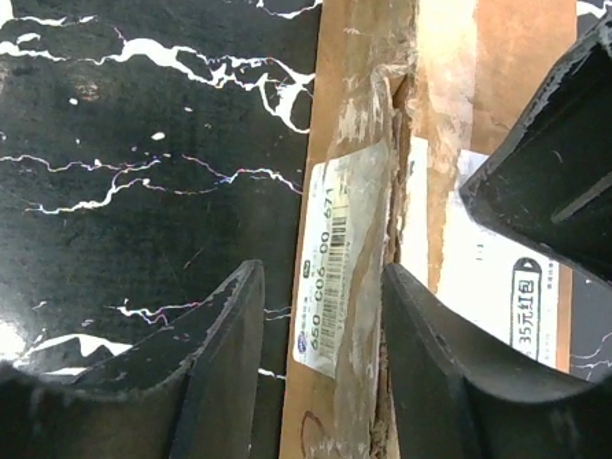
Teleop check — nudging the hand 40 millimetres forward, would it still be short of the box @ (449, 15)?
Yes

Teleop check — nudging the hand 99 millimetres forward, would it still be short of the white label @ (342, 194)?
No

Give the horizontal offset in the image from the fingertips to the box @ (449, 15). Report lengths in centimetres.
Right: 4.0 centimetres

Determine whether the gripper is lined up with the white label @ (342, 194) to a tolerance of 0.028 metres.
Yes

